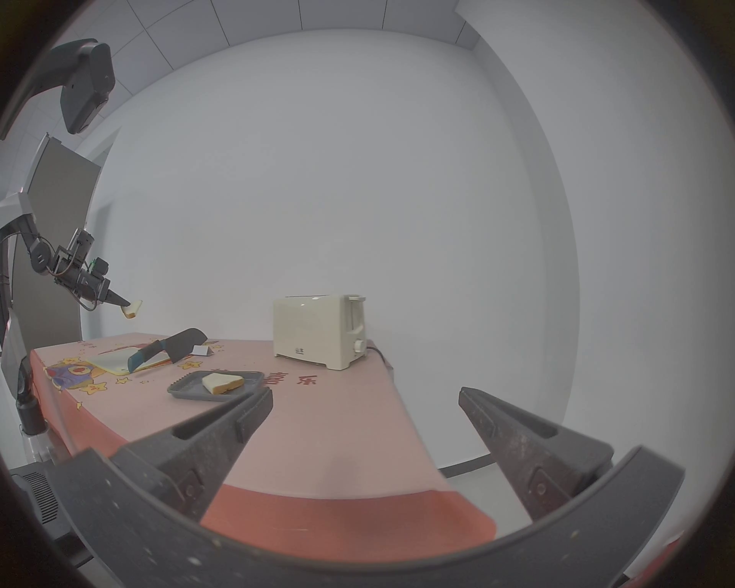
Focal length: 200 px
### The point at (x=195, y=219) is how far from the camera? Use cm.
About 68.0 cm

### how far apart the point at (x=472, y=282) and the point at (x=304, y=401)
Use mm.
About 745 mm

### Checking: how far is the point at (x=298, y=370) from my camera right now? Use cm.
About 40.8 cm

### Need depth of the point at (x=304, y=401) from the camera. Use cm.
About 27.7 cm

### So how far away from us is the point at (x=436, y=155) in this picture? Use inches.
About 29.6 in

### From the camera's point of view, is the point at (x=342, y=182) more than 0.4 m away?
Yep

